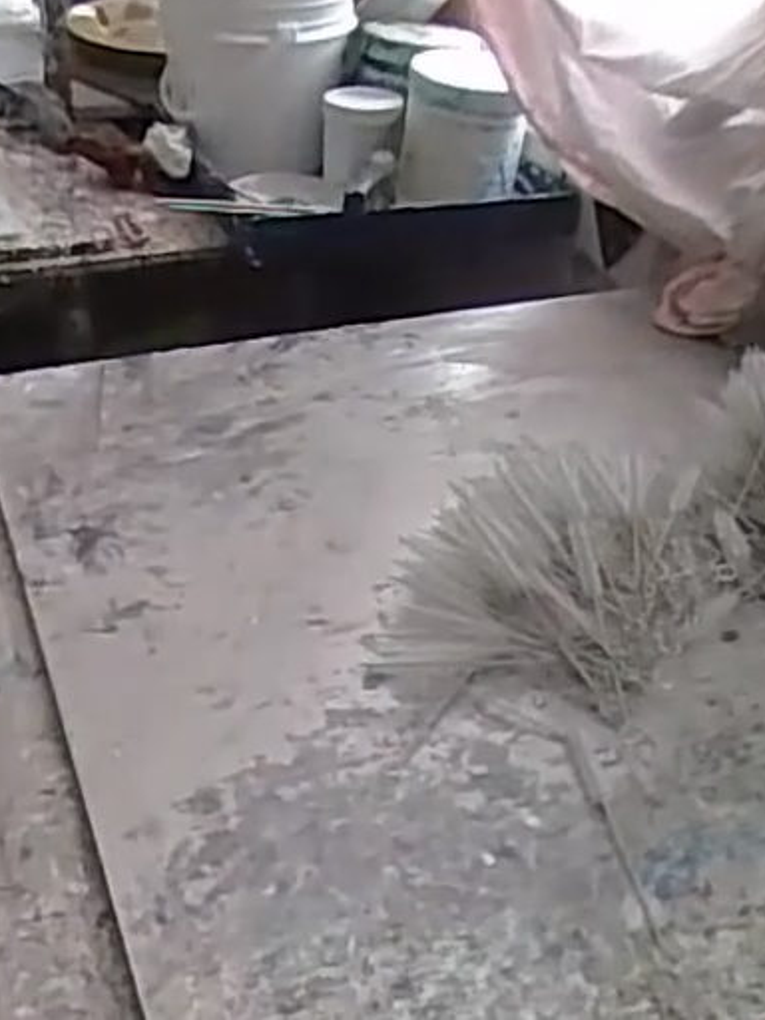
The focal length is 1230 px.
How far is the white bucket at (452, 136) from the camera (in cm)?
115.6
